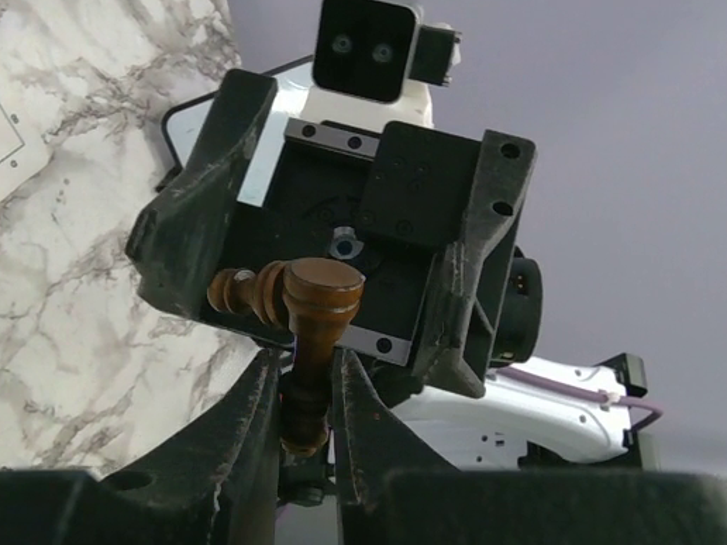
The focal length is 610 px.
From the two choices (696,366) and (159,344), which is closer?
(159,344)

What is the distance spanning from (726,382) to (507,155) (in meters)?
0.754

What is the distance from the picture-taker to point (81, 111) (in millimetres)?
522

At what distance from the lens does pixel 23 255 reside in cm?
44.8

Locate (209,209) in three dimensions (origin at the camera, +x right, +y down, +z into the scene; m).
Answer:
(-0.049, -0.020, 0.192)

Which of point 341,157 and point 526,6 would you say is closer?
point 341,157

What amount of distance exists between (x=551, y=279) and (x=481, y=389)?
67.1 centimetres

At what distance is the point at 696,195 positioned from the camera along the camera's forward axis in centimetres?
75.8

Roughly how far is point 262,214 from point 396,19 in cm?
9.9

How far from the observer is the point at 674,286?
2.635ft

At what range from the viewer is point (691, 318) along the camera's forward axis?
0.812 m

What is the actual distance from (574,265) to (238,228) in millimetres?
677

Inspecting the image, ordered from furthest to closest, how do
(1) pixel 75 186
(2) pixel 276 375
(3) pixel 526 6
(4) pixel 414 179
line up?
(3) pixel 526 6 > (1) pixel 75 186 > (4) pixel 414 179 > (2) pixel 276 375

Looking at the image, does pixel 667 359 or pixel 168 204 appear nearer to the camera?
pixel 168 204

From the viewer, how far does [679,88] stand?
0.722m

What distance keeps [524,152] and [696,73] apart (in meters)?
0.602

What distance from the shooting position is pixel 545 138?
779 millimetres

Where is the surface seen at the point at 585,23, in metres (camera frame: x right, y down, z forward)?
(0.257, -0.290, 0.723)

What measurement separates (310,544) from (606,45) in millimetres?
748

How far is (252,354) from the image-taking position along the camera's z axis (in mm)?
760

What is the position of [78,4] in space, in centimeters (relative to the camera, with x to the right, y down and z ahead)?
(-25.3, -23.7, 53.1)

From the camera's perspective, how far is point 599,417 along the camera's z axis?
42.8 cm

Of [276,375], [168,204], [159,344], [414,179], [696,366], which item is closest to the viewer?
[276,375]
